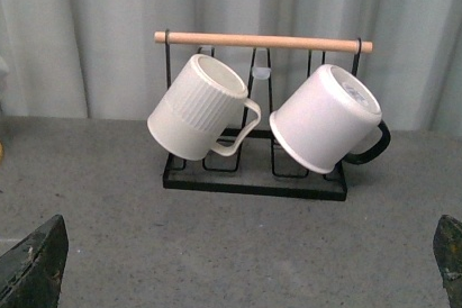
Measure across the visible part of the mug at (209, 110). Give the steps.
Actual size: about 11.4 cm
Opposite edges: (178, 155), (236, 73)
Size in the image = sqrt((236 - 178)^2 + (155 - 73)^2) = 100 px
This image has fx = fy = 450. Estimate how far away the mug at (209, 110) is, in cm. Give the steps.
Depth = focal length * actual size / size in the image = 450 * 11.4 / 100 = 51.3 cm
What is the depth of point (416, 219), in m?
0.506
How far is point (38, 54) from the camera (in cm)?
65.1
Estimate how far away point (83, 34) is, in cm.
65.5
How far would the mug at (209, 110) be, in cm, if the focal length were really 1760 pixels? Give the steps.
Depth = focal length * actual size / size in the image = 1760 * 11.4 / 100 = 200.6 cm
